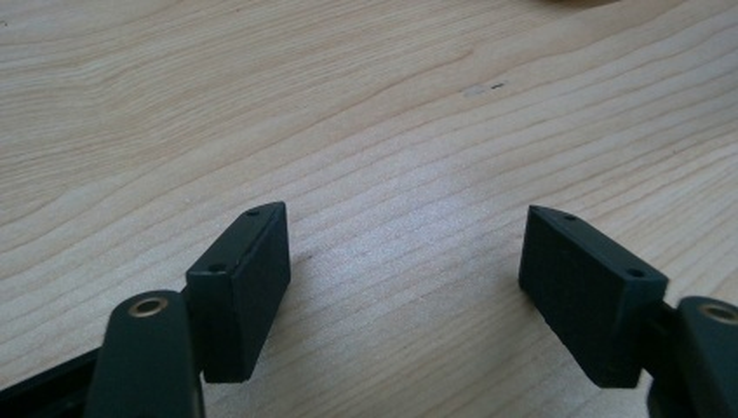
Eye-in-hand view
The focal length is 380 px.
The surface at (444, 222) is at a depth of 115 millimeters.
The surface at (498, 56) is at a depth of 153 millimeters.
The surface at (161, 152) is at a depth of 127 millimeters.
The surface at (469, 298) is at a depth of 104 millimeters.
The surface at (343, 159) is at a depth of 127 millimeters.
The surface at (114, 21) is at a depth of 161 millimeters.
